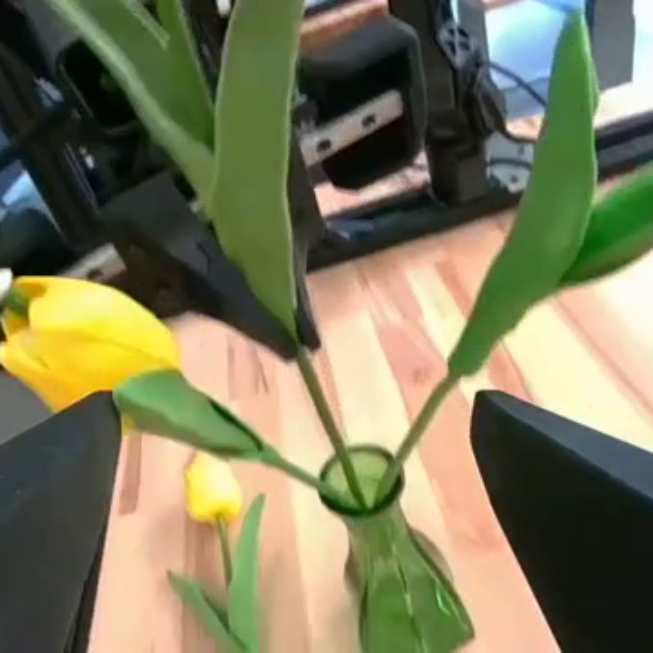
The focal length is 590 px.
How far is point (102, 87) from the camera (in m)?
0.235
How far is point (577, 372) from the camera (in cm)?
40.3
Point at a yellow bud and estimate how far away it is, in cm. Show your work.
Location: (211, 483)
Edges: (185, 487), (240, 487)
Apparent size = 240 - 185 = 55 px
Actual size: about 3.7 cm
Depth = focal length * actual size / apparent size = 590 * 3.7 / 55 = 39.7 cm
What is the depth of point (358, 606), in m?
0.328
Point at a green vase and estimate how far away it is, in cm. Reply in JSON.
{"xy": [412, 614], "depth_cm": 27.9}
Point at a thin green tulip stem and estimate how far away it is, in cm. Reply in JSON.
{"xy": [224, 526], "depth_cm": 39.4}
